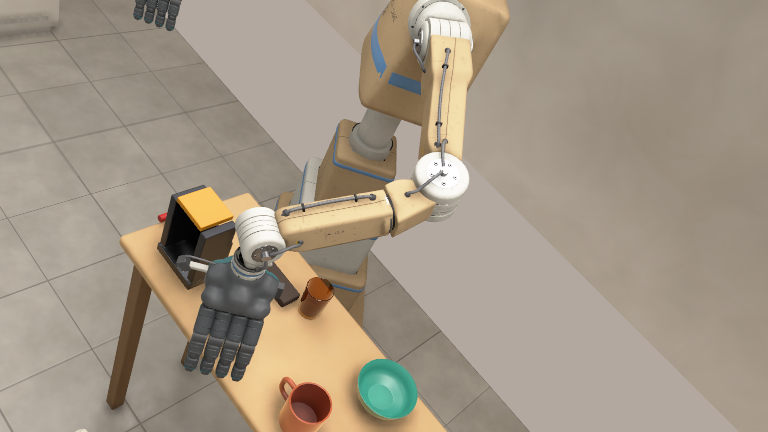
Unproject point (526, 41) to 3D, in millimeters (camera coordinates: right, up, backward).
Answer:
(696, 852, -3111)

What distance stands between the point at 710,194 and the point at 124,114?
2572 millimetres

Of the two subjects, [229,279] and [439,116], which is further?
[439,116]

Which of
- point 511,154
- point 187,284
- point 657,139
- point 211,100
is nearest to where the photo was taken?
point 187,284

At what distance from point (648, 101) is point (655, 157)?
0.833 ft

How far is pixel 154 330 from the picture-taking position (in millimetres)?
2185

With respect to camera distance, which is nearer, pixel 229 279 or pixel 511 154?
pixel 229 279

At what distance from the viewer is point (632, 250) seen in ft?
10.091

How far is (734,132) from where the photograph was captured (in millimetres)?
2613

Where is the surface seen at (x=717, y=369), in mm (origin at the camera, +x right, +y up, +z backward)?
(1557, -716, -2974)

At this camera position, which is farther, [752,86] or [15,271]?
[752,86]

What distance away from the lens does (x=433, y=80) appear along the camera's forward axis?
1.224 m

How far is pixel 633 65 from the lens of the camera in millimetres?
2802

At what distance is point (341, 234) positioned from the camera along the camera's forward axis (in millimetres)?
1063

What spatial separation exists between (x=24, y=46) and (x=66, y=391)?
1681 millimetres

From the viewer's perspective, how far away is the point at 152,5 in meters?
1.703

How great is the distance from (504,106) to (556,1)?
58.2 centimetres

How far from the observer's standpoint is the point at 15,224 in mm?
2242

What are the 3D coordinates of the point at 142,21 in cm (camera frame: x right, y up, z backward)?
(-123.8, 99.7, -326.6)

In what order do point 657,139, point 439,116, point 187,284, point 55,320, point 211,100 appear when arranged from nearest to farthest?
point 439,116
point 187,284
point 55,320
point 657,139
point 211,100

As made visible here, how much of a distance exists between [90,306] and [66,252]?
0.239m

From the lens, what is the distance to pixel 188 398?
207.6 cm

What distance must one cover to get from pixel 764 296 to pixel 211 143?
250.9 centimetres
